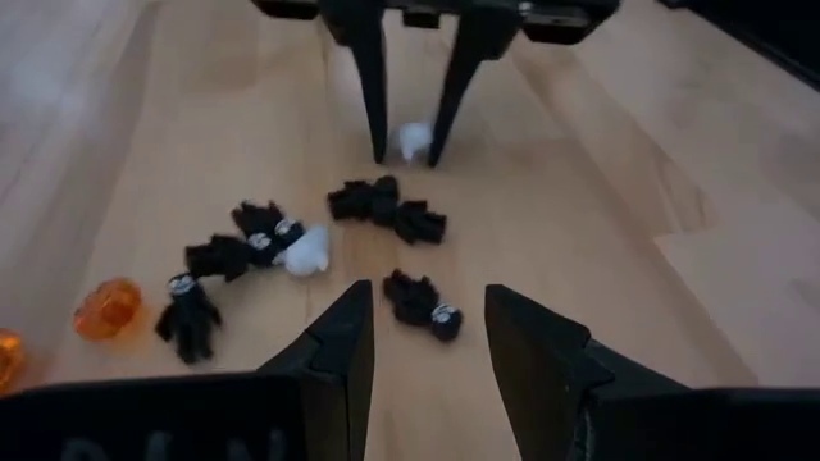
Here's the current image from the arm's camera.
Question: In this wrist-cam shot, is the white ghost at (x=305, y=254) on the left or the right side of the fingers?
Answer: left

Question: Still short of the white ghost at (x=305, y=254) after the jaws advance 5 inches straight ahead?
Answer: no

